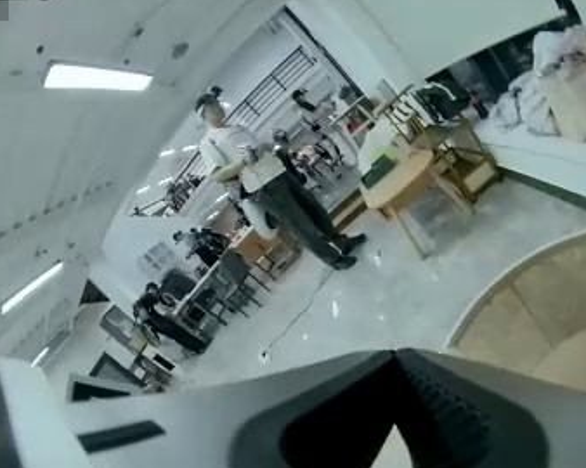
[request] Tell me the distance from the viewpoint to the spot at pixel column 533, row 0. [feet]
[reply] 1.3
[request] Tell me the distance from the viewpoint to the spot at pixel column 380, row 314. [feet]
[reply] 4.7
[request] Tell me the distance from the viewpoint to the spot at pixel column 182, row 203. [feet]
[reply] 16.7
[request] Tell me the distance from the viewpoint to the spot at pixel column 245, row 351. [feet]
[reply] 9.8
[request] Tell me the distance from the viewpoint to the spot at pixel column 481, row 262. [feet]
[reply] 3.3
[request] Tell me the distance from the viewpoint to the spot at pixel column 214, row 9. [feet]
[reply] 8.4
